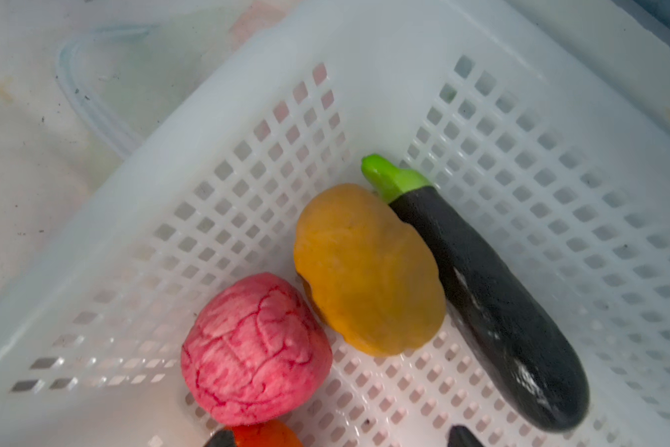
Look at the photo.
Query: With respect to the TCP, which is closer, the pink ball at pixel [256, 350] or the black eggplant at pixel [524, 353]?
Result: The pink ball
Query: Determine the left-right offset of the white basket at pixel [57, 427] from the fingertips.
Result: Left by 11.9 centimeters
Query: Would moving the gripper 7 centimeters in its pointing direction leave it still before the white basket at pixel [57, 427]?
Result: No
